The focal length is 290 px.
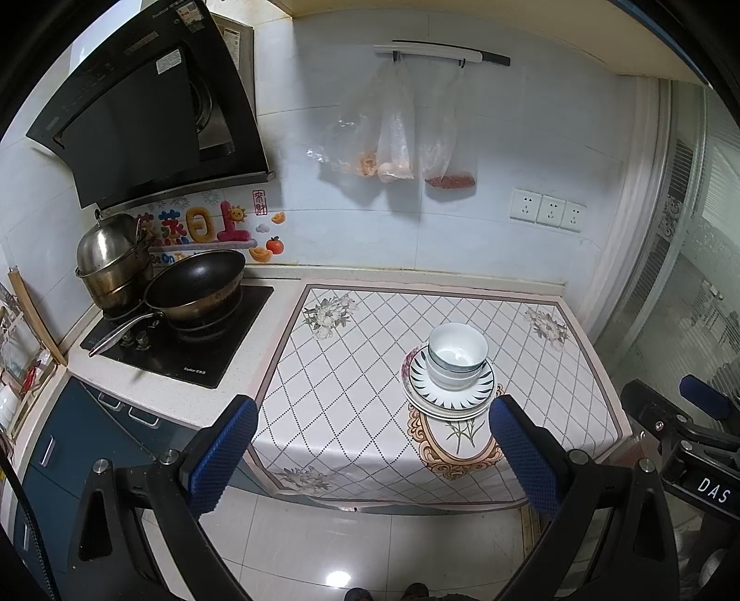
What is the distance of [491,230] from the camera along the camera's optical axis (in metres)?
0.750

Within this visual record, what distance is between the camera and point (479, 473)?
1.538 feet

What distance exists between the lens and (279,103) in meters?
0.556

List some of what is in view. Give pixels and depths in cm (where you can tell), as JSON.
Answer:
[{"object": "stove", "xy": [185, 338], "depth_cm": 65.2}, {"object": "black wok", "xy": [197, 287], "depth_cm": 73.9}, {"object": "cloth-covered table", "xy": [352, 407], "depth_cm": 53.6}, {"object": "steel pot", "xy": [111, 259]}]

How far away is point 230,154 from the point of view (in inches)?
22.51

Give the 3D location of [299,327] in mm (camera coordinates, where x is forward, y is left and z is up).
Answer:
(717, 188, -34)

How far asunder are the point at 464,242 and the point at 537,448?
0.789m

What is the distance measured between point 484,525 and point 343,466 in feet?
3.006

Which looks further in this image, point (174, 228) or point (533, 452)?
point (174, 228)

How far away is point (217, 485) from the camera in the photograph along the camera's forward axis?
0.071 meters

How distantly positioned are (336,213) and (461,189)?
358 millimetres

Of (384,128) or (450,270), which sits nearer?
(384,128)

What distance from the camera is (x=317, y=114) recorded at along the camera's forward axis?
58.1 centimetres

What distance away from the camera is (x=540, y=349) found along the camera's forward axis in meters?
0.655

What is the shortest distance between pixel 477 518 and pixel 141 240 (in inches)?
64.96

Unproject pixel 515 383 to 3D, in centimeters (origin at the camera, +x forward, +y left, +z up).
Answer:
(57.4, -32.7, -15.8)

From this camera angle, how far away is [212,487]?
0.068 m

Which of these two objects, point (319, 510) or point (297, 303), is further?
point (319, 510)
